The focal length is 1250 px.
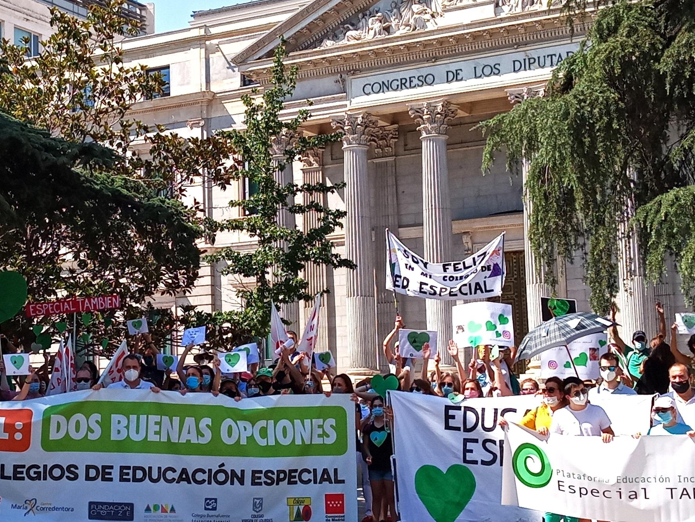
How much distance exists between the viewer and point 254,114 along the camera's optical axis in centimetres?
2779

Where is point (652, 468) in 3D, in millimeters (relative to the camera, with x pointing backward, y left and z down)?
(-11879, -2854, 1938)

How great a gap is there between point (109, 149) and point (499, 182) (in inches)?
1127

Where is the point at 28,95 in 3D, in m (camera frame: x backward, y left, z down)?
(-27.69, 7.15, -3.71)

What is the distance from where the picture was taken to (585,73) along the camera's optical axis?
51.8ft

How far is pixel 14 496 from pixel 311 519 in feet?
10.8

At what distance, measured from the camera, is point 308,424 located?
46.1 ft

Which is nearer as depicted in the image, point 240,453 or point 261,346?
point 240,453

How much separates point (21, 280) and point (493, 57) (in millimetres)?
26333

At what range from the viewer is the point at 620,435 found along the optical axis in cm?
1233

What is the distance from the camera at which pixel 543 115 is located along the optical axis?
1604cm

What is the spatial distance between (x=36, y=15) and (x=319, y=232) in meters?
47.6

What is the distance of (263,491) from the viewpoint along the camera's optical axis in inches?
547

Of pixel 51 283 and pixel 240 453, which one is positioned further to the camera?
pixel 51 283

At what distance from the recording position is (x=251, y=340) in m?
26.8

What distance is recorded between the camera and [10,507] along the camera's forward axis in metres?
13.7

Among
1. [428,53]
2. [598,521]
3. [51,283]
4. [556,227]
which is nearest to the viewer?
[598,521]

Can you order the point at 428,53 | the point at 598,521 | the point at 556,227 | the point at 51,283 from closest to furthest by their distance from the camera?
the point at 598,521 < the point at 556,227 < the point at 51,283 < the point at 428,53

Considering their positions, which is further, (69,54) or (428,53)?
(428,53)

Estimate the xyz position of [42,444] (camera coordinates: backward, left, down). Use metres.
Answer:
(-13.73, 3.37, 2.02)

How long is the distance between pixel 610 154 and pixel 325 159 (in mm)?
32486

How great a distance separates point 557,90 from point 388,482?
5.87 m

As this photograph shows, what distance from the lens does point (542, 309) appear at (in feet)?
59.9
